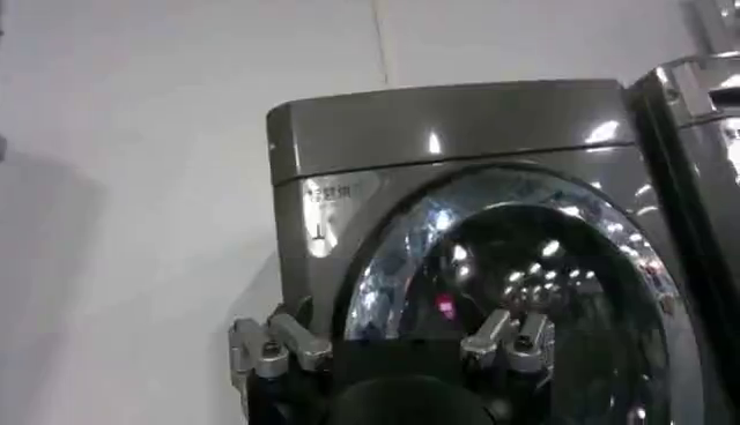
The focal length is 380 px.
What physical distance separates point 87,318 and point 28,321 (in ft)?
0.51

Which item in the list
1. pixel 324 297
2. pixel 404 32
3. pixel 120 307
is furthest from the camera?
pixel 404 32

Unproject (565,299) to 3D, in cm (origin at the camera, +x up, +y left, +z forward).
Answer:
(-14.0, -33.1, 64.6)

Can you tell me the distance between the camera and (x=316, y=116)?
617 mm

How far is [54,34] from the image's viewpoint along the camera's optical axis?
141.3 cm

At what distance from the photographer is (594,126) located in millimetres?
671

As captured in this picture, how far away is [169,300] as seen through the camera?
3.920 ft

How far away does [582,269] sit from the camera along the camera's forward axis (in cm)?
64.3

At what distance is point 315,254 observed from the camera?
0.56 metres

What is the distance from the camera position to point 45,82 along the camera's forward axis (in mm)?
1355

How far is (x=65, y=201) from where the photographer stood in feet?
4.08

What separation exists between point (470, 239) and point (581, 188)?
0.20 m

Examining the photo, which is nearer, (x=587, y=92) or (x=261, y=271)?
(x=587, y=92)

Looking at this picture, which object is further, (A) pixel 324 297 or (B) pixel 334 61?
(B) pixel 334 61

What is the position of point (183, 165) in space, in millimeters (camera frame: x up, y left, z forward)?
(182, 660, 1336)

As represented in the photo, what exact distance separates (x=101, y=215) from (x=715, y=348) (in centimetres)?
162.2

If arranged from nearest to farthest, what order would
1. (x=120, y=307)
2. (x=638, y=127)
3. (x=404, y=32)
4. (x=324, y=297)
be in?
(x=324, y=297), (x=638, y=127), (x=120, y=307), (x=404, y=32)

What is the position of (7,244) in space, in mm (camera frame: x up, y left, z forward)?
(-83, 1129, 1178)

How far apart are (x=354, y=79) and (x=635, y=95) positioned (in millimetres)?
1020

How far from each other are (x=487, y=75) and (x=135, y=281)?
155.3cm

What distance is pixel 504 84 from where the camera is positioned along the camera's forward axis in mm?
672

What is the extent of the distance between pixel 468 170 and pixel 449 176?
0.03 metres
